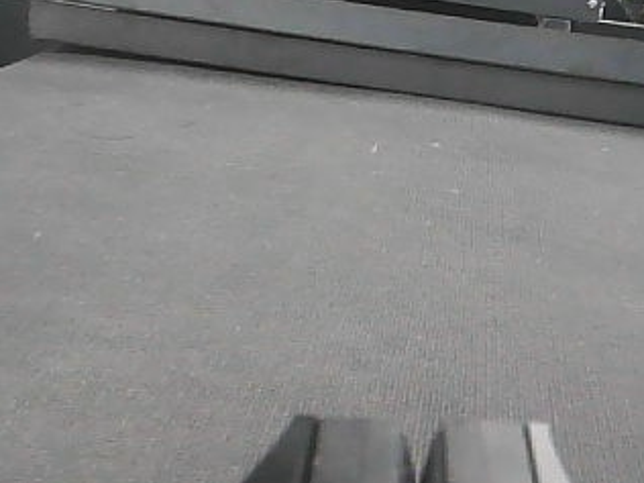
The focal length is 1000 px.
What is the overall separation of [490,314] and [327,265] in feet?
0.32

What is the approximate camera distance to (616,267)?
605mm

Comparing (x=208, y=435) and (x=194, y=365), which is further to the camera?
(x=194, y=365)

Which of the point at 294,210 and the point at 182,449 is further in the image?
the point at 294,210

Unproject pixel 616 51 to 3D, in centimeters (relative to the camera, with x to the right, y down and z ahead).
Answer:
(27.4, -17.6, 93.0)

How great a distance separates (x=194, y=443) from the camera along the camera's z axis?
0.38 m

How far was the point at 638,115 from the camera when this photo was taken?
3.096 feet

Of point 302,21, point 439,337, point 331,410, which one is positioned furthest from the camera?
point 302,21

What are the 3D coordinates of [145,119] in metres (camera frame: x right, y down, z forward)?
(-0.137, -0.095, 0.808)

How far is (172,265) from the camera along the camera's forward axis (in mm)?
543

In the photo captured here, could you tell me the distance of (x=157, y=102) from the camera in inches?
33.41

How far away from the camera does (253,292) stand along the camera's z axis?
518 mm

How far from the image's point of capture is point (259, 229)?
1.992 ft

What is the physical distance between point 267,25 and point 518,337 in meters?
0.52

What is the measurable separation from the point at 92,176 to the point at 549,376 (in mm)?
343

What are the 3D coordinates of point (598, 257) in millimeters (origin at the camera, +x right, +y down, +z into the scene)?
(172, 10, 618)

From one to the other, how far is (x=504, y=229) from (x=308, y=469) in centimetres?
56.3

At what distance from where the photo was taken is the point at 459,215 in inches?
26.30

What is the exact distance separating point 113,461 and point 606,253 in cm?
37.2

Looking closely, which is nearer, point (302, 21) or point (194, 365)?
point (194, 365)

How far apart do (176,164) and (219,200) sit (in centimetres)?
7.6

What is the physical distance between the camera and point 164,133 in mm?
776

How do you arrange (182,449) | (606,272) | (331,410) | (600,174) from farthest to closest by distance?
(600,174) → (606,272) → (331,410) → (182,449)
